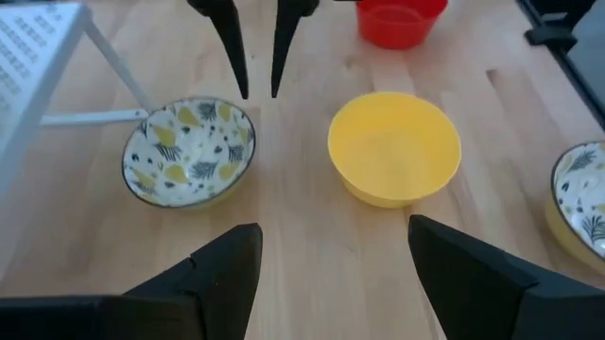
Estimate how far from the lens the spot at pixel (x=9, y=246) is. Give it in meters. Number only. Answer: 0.291
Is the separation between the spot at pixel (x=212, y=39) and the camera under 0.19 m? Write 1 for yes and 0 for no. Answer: 0
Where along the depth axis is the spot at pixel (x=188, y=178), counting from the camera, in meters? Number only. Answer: 0.312
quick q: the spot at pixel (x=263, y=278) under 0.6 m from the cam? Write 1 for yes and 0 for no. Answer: 1
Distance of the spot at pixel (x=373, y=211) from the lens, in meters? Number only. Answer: 0.292
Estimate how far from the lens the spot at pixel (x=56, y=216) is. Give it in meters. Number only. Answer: 0.304
